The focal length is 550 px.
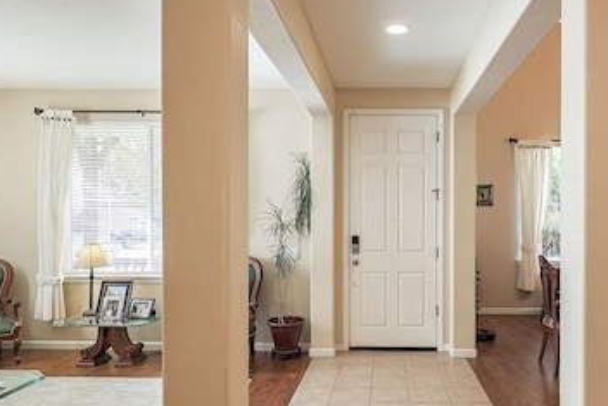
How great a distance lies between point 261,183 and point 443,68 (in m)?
2.18

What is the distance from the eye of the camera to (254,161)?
5.79 meters

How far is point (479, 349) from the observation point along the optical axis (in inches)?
213

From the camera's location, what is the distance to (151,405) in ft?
12.9

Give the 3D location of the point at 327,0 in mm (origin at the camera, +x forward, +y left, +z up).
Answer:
(3339, -149, 1190)

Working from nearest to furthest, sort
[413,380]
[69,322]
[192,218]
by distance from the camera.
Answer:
[192,218]
[413,380]
[69,322]

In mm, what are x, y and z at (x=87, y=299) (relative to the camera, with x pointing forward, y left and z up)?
(5848, 2230, -1016)

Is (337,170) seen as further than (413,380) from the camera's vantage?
Yes

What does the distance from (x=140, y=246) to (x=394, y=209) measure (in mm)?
2638

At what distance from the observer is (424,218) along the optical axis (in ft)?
17.7

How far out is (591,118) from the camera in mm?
1661

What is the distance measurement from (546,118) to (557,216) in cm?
143

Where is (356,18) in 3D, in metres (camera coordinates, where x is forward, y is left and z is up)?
(3.58, -0.35, 1.18)

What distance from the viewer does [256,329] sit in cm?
564

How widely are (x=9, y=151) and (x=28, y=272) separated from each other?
125 centimetres

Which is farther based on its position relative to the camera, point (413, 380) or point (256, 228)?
point (256, 228)

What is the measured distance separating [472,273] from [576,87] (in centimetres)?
361

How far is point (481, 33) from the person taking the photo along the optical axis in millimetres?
3626

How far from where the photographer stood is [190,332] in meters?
1.74

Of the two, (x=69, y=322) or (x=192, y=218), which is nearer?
(x=192, y=218)

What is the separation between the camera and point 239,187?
1932mm

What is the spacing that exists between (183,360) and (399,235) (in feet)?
12.8

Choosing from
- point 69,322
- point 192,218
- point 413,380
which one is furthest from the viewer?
point 69,322
